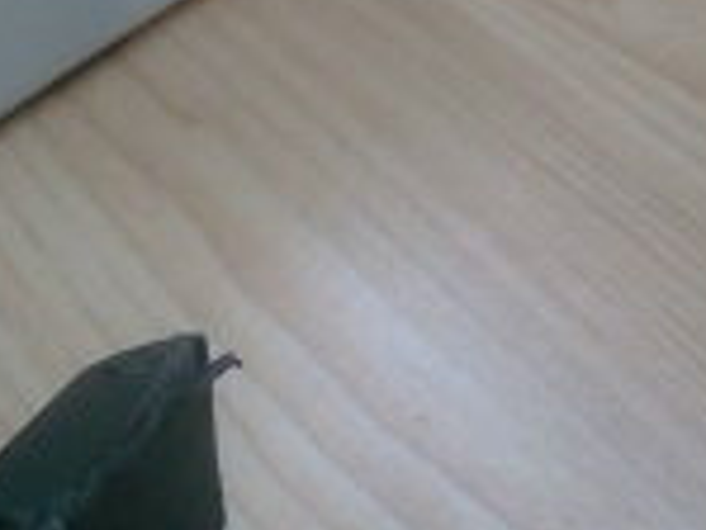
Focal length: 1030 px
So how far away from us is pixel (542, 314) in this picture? About 206 mm.
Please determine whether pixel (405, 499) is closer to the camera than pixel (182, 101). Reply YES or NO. YES.
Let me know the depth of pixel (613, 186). About 219 mm.
